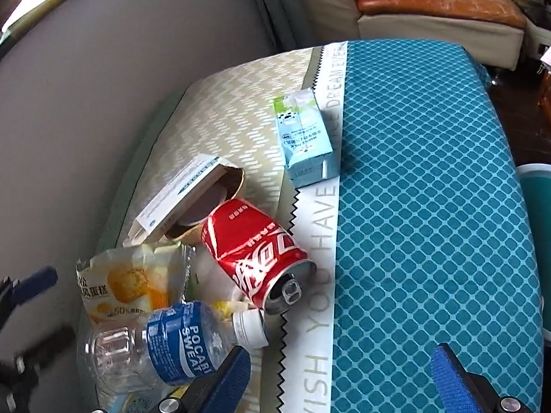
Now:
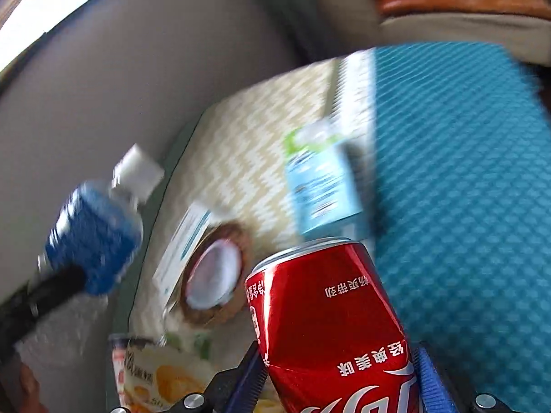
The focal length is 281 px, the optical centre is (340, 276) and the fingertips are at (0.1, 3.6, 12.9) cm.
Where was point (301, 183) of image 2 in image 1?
[288, 131]
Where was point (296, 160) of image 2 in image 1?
[284, 116]
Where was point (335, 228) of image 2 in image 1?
[314, 163]
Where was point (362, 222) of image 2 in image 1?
[332, 163]
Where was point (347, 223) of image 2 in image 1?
[323, 160]
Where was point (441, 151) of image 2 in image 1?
[400, 119]
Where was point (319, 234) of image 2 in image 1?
[301, 167]
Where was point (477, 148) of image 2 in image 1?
[431, 119]
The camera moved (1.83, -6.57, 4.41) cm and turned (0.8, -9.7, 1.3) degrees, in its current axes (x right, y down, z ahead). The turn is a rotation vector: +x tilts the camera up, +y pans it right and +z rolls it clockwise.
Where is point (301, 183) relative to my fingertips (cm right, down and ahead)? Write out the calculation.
Same point in image 1: (288, 131)
Lens distortion: too large to triangulate
Depth by eye ≈ 21.5 cm
Right of the camera ≈ -3.2 cm
Down from the camera ≈ -7.5 cm
From the fingertips = (right, down, depth) − fingertips = (-3.2, -7.5, 21.5) − (0.1, 3.6, 12.9) = (-3.3, -11.1, 8.6) cm
Between the fingers? no
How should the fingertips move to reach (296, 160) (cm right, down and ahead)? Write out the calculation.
Same point in image 1: (284, 116)
Lens distortion: too large to triangulate
Depth by eye ≈ 22.6 cm
Right of the camera ≈ -3.9 cm
Down from the camera ≈ -10.1 cm
From the fingertips = (right, down, depth) − fingertips = (-3.9, -10.1, 22.6) − (0.1, 3.6, 12.9) = (-4.0, -13.7, 9.7) cm
Between the fingers? no
